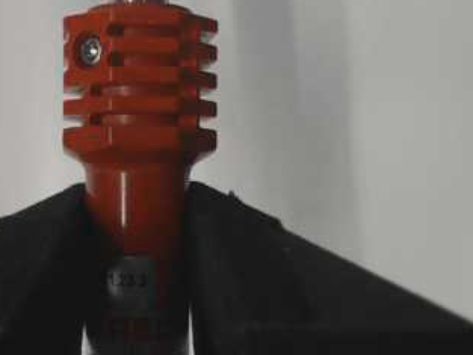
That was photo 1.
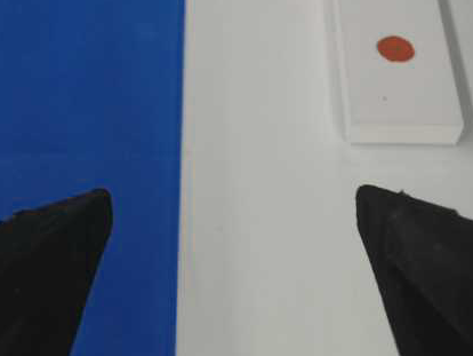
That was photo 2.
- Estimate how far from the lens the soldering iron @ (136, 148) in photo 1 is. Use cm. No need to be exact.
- Looks like 14 centimeters.
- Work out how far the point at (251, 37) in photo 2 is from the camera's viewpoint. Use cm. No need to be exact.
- Close to 40 centimeters.
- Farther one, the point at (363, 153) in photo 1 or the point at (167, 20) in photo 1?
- Farther: the point at (363, 153) in photo 1
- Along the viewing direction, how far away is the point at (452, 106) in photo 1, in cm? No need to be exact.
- Depth: 22 centimeters.
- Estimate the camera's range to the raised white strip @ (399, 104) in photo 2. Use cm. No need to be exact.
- It's about 36 centimeters away.
